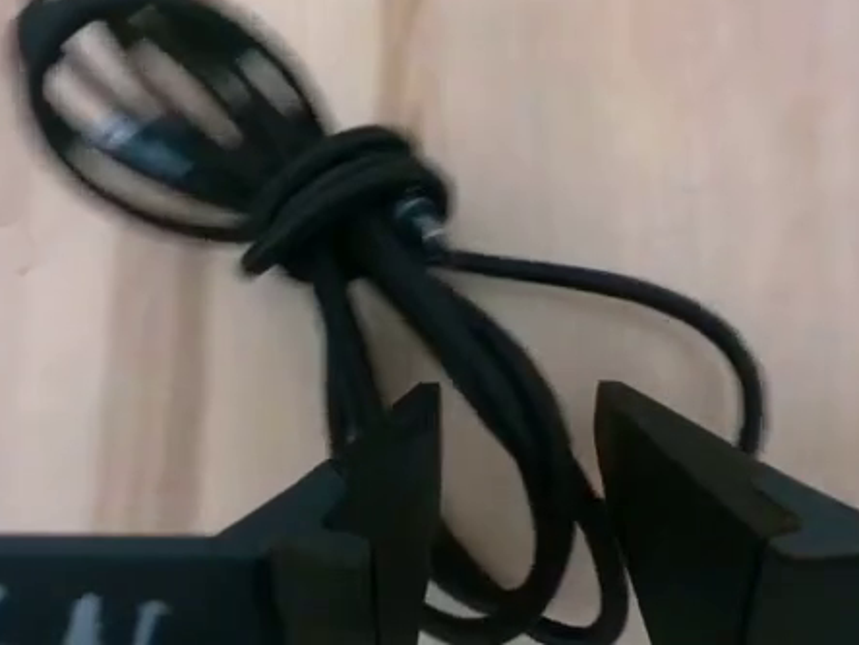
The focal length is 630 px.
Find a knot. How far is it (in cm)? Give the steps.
Pixel: (360, 177)
Edges: (246, 234), (432, 169)
Span in pixels = sqrt((432 - 246)^2 + (234 - 169)^2) = 197 px
Actual span ≈ 3.5 cm
Depth = focal length * actual span / span in pixels = 630 * 3.5 / 197 = 11.2 cm
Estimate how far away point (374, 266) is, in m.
0.109
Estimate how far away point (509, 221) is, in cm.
13.2
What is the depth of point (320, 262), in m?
0.111
